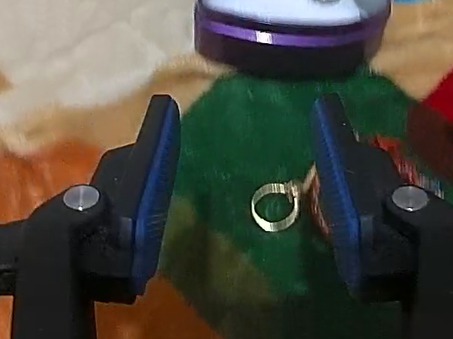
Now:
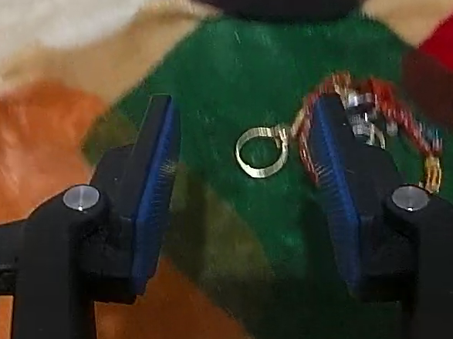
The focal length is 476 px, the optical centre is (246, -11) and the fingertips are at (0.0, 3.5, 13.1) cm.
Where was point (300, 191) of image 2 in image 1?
[310, 243]
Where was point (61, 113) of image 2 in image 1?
[83, 171]
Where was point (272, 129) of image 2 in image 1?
[284, 186]
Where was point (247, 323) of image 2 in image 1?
out of view
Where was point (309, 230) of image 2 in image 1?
[317, 278]
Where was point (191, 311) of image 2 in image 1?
out of view
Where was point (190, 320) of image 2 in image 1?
out of view
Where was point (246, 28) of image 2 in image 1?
[258, 86]
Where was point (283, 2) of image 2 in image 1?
[294, 63]
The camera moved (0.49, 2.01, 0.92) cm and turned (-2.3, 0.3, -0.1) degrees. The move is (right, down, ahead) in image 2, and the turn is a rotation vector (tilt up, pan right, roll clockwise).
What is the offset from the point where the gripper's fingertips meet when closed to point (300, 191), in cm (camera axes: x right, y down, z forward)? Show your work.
Same point in image 1: (310, 243)
Lens distortion: too large to triangulate
Depth ≈ 17.0 cm
Right of the camera ≈ 2.0 cm
Down from the camera ≈ 7.7 cm
From the fingertips = (right, down, depth) - fingertips = (2.0, 7.7, 17.0) - (0.0, 3.5, 13.1) = (2.0, 4.2, 3.9) cm
Is that point where the fingertips would close? no
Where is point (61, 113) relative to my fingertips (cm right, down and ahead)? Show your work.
Same point in image 1: (83, 171)
Lens distortion: too large to triangulate
Depth ≈ 18.3 cm
Right of the camera ≈ -7.7 cm
Down from the camera ≈ 5.2 cm
From the fingertips = (right, down, depth) - fingertips = (-7.7, 5.2, 18.3) - (0.0, 3.5, 13.1) = (-7.7, 1.7, 5.2) cm
Is that point where the fingertips would close? no
